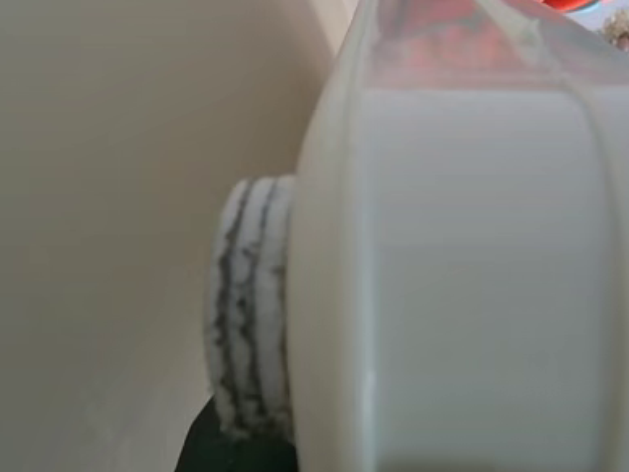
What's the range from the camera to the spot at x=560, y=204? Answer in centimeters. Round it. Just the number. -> 5
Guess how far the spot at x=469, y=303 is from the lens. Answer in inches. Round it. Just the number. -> 2
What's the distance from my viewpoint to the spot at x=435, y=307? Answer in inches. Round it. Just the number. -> 2
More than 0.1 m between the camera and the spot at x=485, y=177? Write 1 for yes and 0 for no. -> 0
